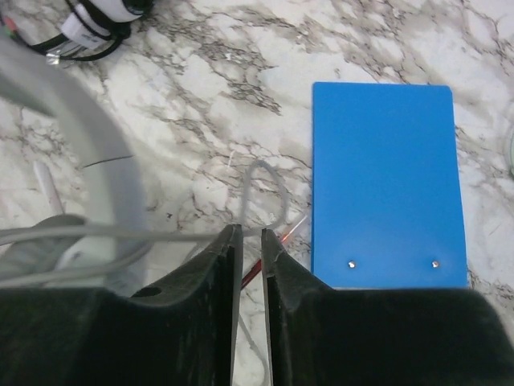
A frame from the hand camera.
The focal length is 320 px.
Prompt: What is the position of the blue card in centimeters, measured from the camera along the axes x right, y forward, z up?
Response: 13.8, 33.7, -2.8

